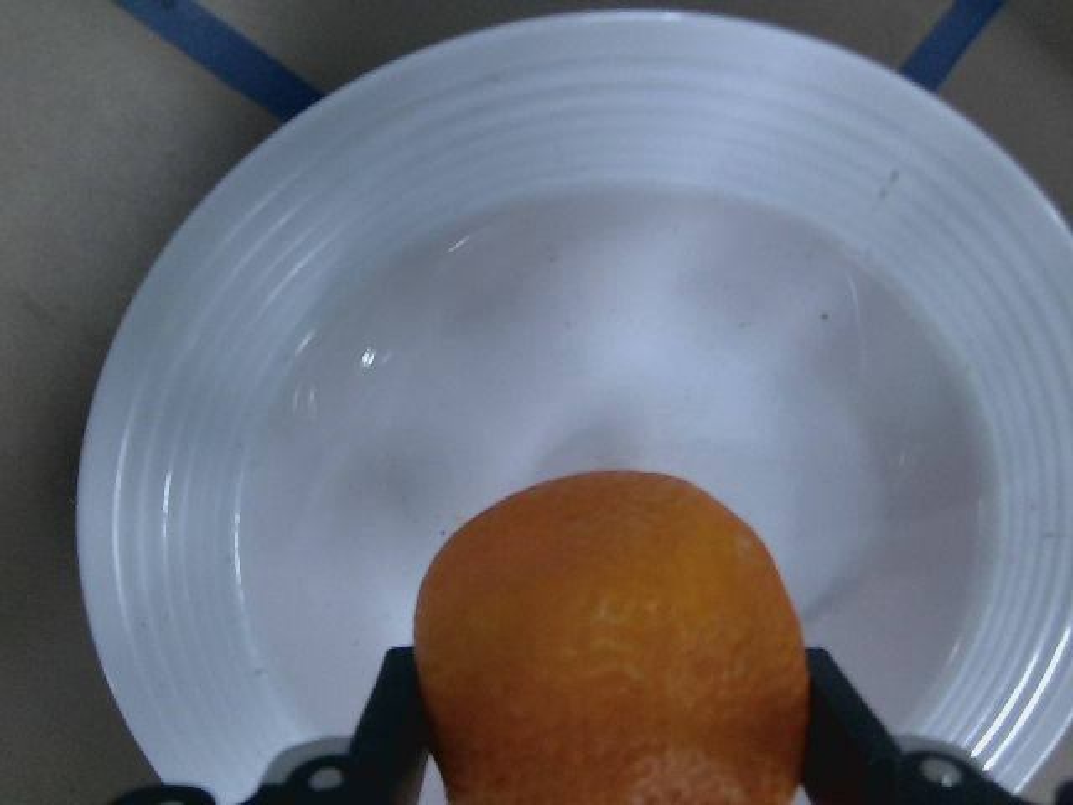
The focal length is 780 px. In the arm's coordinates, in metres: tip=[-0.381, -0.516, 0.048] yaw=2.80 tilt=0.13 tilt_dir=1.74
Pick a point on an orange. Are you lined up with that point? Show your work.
Orange: at (609, 649)
Going straight down, the gripper lands at: (593, 651)
Offset right in the image ~ -0.003 m
Offset up in the image ~ 0.027 m
Image right, in the arm's axes = (cos(yaw), sin(yaw)) = (cos(2.80), sin(2.80)) = (-0.942, 0.335)
Image up, in the arm's axes = (-sin(yaw), cos(yaw)) = (-0.335, -0.942)
Move = offset right * image right + offset up * image up = -0.003 * (-0.942, 0.335) + 0.027 * (-0.335, -0.942) = (-0.006, -0.026) m
Target = tip + move = (-0.381, -0.516) + (-0.006, -0.026) = (-0.387, -0.542) m
Distance to move = sqrt((-0.006)**2 + (-0.026)**2) = 0.027 m
Lined up (within 0.02 m)? 0.027 >= 0.02, so no
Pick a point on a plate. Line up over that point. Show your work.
Plate: at (694, 247)
Going straight down, the gripper lands at: (593, 651)
Offset right in the image ~ 0.022 m
Offset up in the image ~ 0.087 m
Image right, in the arm's axes = (cos(yaw), sin(yaw)) = (cos(2.80), sin(2.80)) = (-0.942, 0.335)
Image up, in the arm's axes = (-sin(yaw), cos(yaw)) = (-0.335, -0.942)
Move = offset right * image right + offset up * image up = 0.022 * (-0.942, 0.335) + 0.087 * (-0.335, -0.942) = (-0.050, -0.075) m
Target = tip + move = (-0.381, -0.516) + (-0.050, -0.075) = (-0.431, -0.591) m
Distance to move = sqrt((-0.050)**2 + (-0.075)**2) = 0.090 m
Lined up before the move (within 0.02 m)? 0.090 >= 0.02, so no
